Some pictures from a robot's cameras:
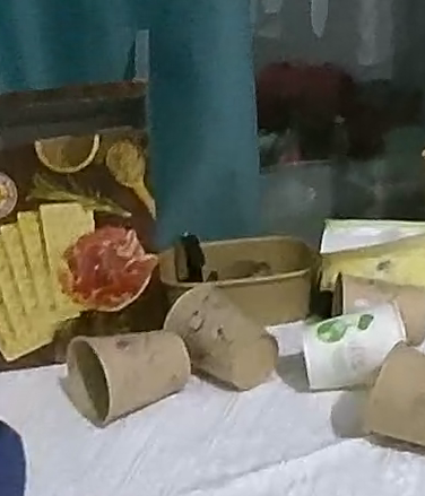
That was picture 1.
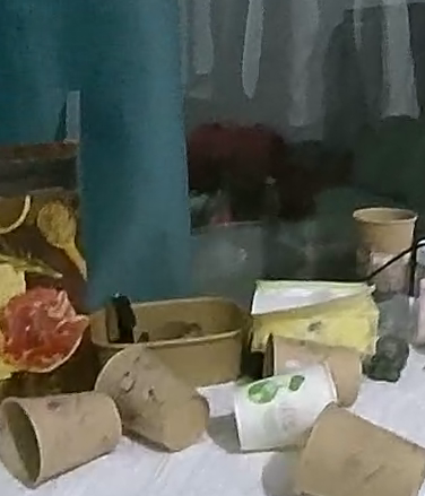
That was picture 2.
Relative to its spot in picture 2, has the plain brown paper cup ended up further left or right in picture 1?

Right

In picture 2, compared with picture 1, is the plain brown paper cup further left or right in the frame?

Left

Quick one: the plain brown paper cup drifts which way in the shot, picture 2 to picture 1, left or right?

Right

